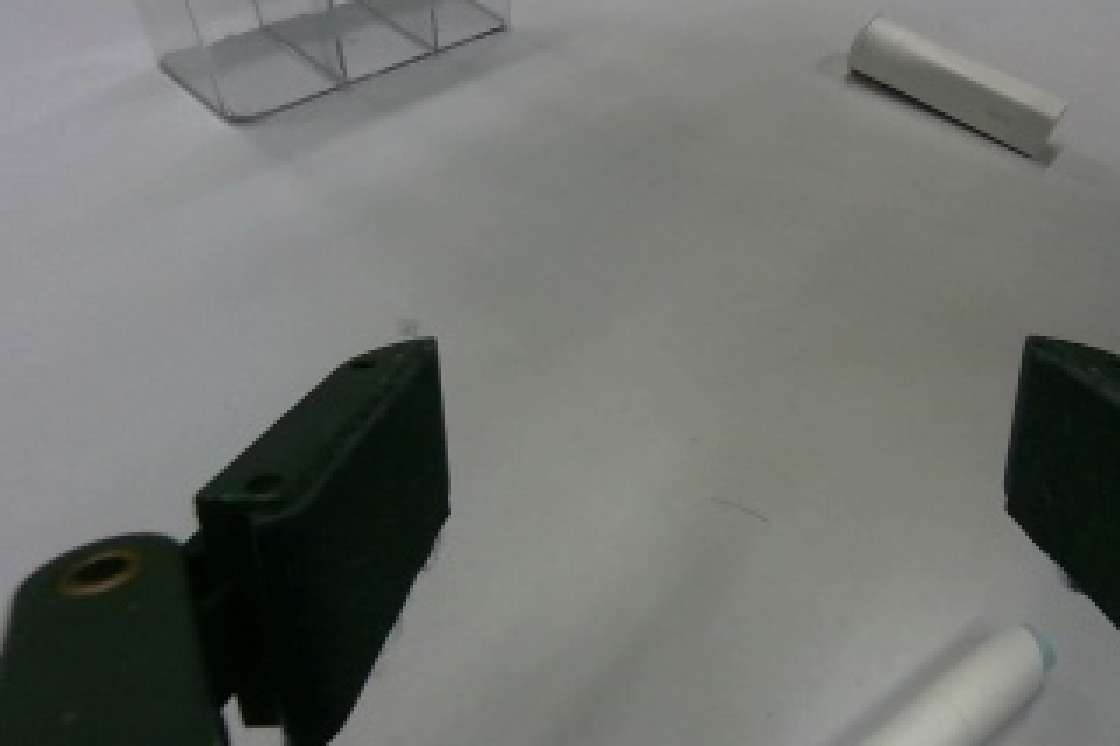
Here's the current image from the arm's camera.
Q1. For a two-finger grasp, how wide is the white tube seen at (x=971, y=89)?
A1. approx. 2.4 cm

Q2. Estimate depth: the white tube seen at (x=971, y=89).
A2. approx. 30.6 cm

